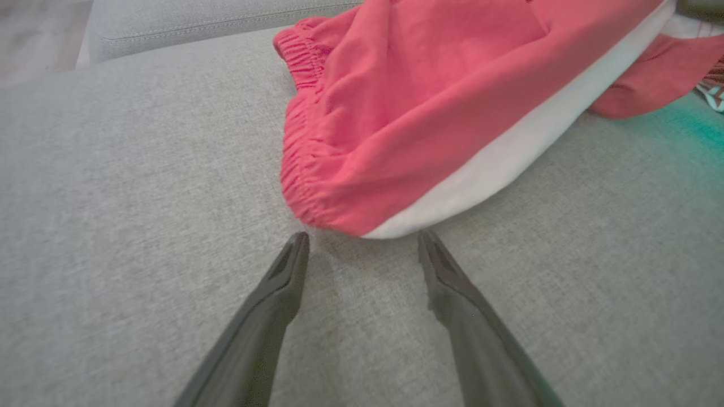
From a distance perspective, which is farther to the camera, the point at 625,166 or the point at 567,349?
the point at 625,166

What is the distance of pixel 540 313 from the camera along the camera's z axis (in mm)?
102

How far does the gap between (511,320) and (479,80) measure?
8.9 centimetres

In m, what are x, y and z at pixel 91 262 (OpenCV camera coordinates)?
(-0.104, 0.018, 0.102)

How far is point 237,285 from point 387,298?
5.5 centimetres

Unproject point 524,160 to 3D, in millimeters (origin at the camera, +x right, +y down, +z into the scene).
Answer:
(72, -24, 121)

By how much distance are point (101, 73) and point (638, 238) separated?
35.8 centimetres

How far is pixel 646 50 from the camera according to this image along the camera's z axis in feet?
0.480

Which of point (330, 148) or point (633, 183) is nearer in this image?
point (330, 148)

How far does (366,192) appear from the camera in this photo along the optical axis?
9.9 centimetres

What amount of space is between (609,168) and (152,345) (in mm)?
225

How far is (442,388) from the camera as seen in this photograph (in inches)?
3.42

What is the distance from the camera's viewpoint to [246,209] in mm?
119

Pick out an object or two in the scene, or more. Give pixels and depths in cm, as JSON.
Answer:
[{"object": "gathered waistband", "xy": [294, 169], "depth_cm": 10.6}]

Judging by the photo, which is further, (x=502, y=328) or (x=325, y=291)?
(x=325, y=291)

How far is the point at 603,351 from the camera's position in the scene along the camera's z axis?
3.81 inches

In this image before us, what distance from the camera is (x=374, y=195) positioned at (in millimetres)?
101

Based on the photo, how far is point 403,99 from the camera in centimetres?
11.9
